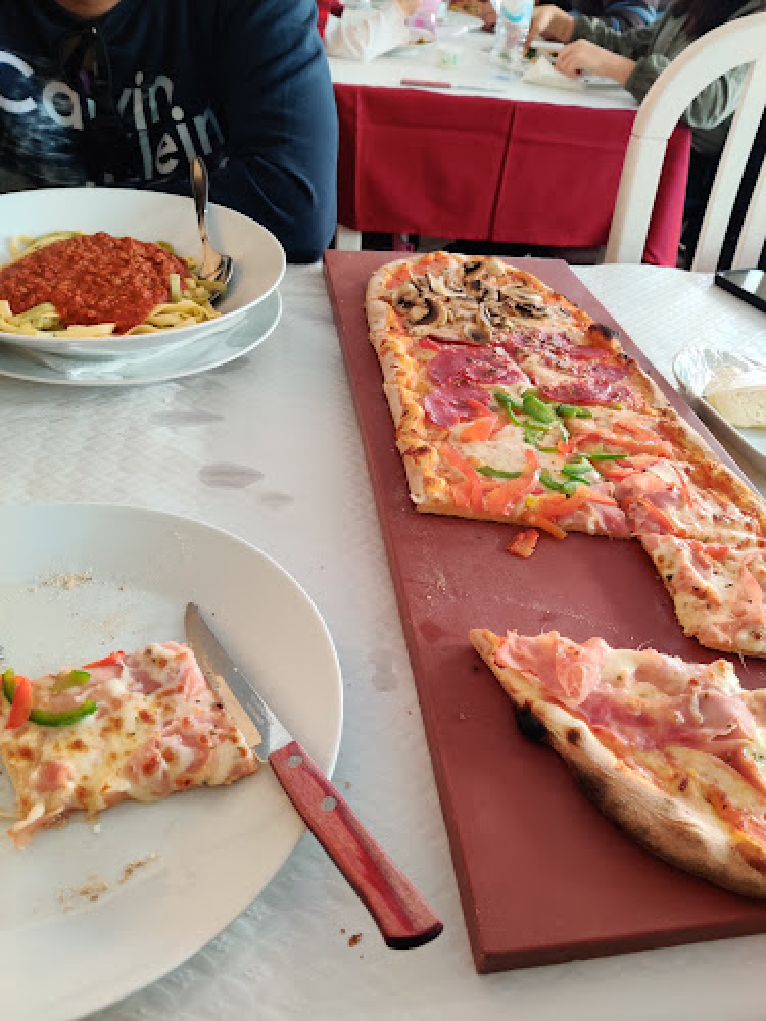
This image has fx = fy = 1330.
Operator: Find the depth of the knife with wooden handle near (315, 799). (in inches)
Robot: I'd say 29.1 in.
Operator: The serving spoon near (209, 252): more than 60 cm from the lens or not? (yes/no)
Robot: yes
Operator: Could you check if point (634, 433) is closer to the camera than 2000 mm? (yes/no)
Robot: yes
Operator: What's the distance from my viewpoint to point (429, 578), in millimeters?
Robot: Roughly 870 mm.
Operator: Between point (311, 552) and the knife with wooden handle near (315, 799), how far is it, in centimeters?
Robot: I get 20.1 cm.
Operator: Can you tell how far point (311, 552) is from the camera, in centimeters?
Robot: 88.9 cm or so.
